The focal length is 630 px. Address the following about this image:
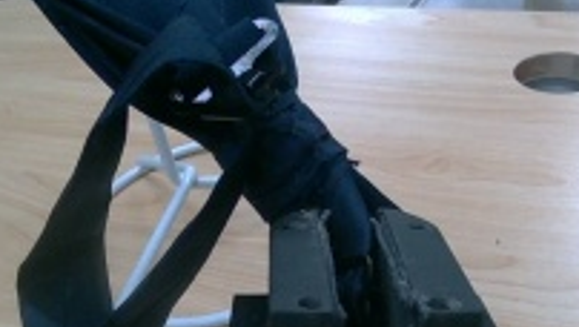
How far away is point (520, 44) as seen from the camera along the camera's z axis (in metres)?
0.399

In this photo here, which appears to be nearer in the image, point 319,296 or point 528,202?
point 319,296

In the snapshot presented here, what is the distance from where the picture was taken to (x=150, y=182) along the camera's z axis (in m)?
0.332

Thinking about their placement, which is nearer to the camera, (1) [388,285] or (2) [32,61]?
(1) [388,285]

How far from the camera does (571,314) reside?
0.224 meters

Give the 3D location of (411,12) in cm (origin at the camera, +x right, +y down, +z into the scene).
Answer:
(8.8, -10.7, 46.0)

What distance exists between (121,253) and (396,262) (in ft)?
0.730

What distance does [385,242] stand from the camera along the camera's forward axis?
0.312 feet

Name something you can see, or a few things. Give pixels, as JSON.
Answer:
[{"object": "bow tie", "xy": [225, 73]}]

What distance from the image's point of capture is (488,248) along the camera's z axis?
25.7 cm

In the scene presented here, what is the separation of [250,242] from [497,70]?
19.3 centimetres

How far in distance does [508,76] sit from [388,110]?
76 millimetres

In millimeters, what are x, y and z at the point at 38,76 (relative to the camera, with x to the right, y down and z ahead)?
(-185, -63, 472)

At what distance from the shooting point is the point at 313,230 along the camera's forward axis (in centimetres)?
9.8

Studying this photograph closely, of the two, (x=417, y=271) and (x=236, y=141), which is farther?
(x=236, y=141)

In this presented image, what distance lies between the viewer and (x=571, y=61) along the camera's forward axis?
0.378m

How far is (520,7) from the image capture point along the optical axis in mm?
1971

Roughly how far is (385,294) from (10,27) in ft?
1.879
